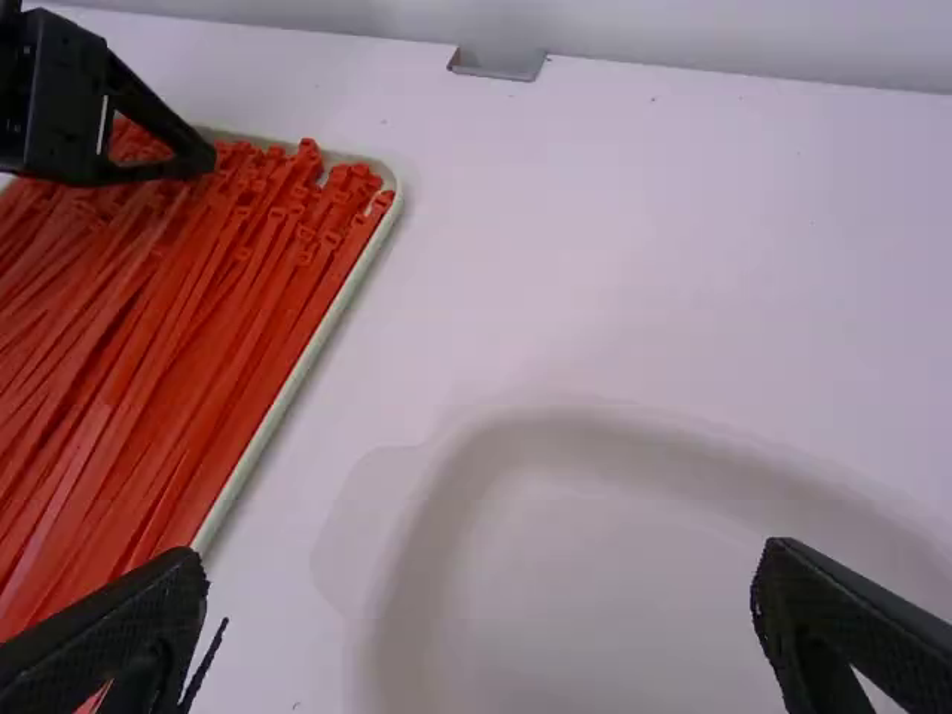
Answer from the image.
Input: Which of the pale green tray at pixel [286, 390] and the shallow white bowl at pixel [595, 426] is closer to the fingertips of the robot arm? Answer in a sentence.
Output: Of the pale green tray at pixel [286, 390] and the shallow white bowl at pixel [595, 426], the one with less distance to the fingertips is the shallow white bowl.
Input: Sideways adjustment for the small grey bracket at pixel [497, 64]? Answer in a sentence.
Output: Laterally, the small grey bracket at pixel [497, 64] lies away from the gripper tips by 0.4 in right.
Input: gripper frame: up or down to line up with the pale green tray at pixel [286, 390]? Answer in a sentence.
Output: In the gripper's own frame, the vertical direction toward the pale green tray at pixel [286, 390] is down.
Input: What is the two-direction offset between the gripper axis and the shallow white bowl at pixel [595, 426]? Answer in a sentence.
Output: The alignment correction needed for the shallow white bowl at pixel [595, 426] in the gripper's frame is 1.7 in right and 1.8 in down.
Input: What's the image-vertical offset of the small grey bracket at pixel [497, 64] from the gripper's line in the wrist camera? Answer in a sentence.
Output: Relative to where the jaws point in the wrist view, the small grey bracket at pixel [497, 64] is 3.3 in up.
